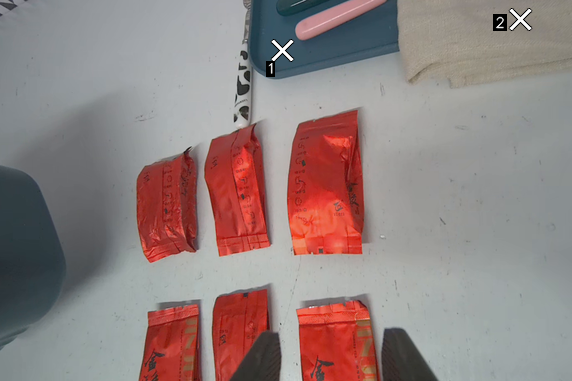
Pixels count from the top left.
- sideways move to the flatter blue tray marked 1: 30 mm to the left.
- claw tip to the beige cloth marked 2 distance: 216 mm.
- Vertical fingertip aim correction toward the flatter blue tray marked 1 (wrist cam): Up.
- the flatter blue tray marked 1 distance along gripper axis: 227 mm.
